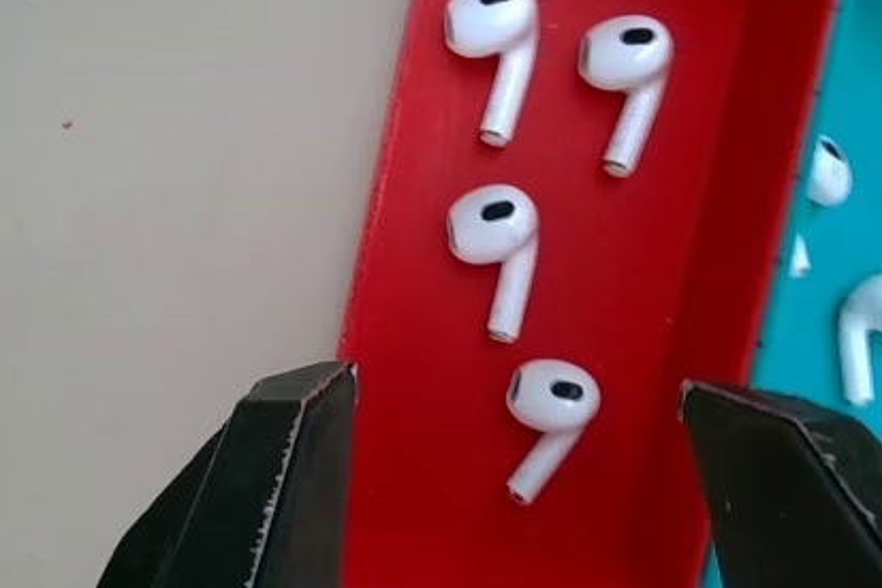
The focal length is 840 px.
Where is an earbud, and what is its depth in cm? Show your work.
Location: (626, 50)
Edge pixels: (625, 16), (625, 176)
Size in pixels = 176 - 16 = 160 px
Real size ≈ 3.2 cm
Distance from the camera = focal length * real size / size in pixels = 840 * 3.2 / 160 = 16.8 cm
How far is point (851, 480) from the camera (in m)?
0.071
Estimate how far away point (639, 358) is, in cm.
18.9
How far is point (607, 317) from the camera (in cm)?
18.7
